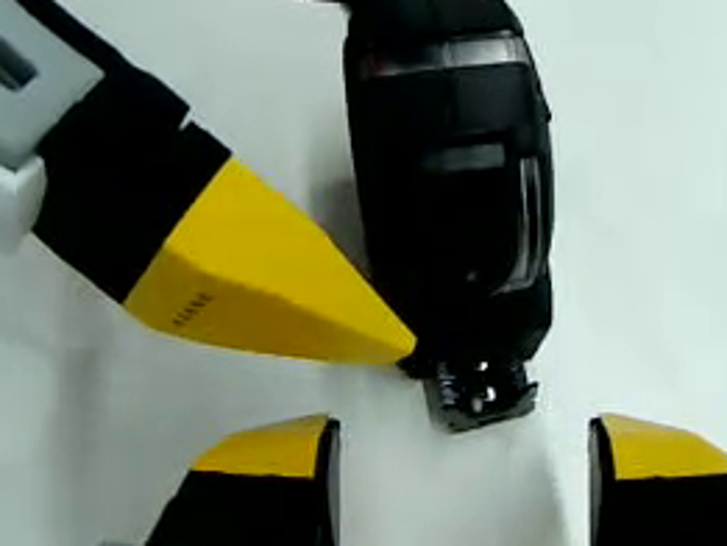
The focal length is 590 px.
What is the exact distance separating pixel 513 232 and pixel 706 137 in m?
0.13

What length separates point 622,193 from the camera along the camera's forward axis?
19.3cm

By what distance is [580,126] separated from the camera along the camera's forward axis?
21.0cm

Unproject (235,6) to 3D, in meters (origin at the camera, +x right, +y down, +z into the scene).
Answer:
(-0.070, -0.132, 0.277)

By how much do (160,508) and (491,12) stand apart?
166 millimetres

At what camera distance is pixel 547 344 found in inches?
6.75

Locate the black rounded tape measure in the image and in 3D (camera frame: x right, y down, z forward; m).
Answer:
[449, 168], at (0.018, -0.022, 0.120)

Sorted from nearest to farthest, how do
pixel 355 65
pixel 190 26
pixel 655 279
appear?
pixel 355 65, pixel 655 279, pixel 190 26

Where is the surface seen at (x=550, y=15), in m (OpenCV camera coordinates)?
(0.085, -0.119, 0.244)

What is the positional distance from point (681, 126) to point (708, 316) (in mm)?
84

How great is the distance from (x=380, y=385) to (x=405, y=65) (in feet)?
0.31

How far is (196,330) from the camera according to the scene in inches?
3.60

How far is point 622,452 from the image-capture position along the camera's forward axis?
90 millimetres

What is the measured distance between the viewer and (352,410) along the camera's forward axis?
0.17 metres

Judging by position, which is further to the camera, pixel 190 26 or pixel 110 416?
pixel 190 26

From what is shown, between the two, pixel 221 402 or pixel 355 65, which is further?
pixel 221 402

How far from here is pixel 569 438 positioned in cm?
15.7

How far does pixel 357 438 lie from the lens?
16.7 centimetres
